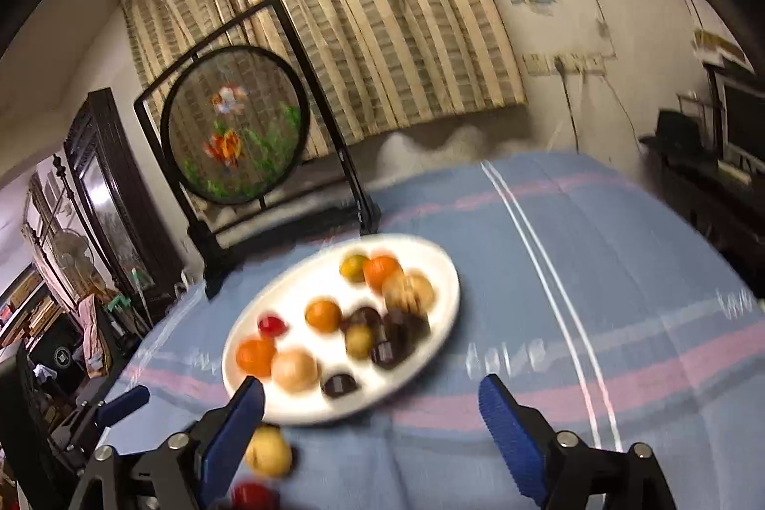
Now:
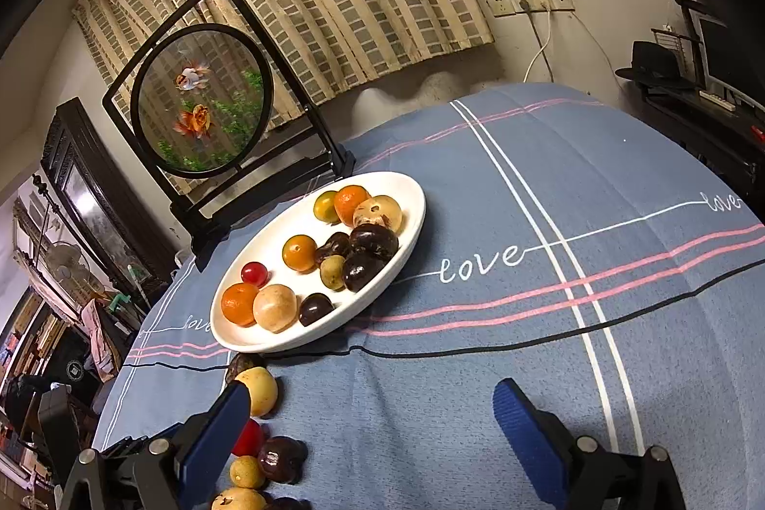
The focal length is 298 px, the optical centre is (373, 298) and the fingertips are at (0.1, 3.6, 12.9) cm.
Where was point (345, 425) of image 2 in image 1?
[364, 506]
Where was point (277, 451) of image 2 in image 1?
out of view
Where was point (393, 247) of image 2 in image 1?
[424, 332]
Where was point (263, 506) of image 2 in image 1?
out of view
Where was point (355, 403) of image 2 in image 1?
[375, 487]
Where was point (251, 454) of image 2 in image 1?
out of view
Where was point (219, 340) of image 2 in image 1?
[229, 388]
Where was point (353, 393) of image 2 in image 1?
[374, 477]
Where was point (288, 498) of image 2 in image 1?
out of view
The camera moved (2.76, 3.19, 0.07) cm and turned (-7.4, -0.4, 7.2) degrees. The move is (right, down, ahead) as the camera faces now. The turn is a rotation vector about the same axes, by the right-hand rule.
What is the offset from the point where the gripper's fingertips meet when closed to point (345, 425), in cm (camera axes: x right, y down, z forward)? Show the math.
Match in image 1: (364, 506)
Lens distortion: too large to triangulate
Depth by eye ≈ 17.5 cm
Right of the camera ≈ -1.8 cm
Down from the camera ≈ 8.0 cm
From the fingertips = (right, down, depth) - fingertips = (-1.8, 8.0, 17.5) - (0.1, 3.6, 12.9) = (-1.9, 4.4, 4.6) cm
Between the fingers? no
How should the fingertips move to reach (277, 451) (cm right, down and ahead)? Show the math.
Match in image 1: out of view, so can't triangulate
Depth by eye ≈ 15.9 cm
Right of the camera ≈ -5.9 cm
Down from the camera ≈ 9.4 cm
From the fingertips = (right, down, depth) - fingertips = (-5.9, 9.4, 15.9) - (0.1, 3.6, 12.9) = (-6.0, 5.8, 3.0) cm
Between the fingers? no
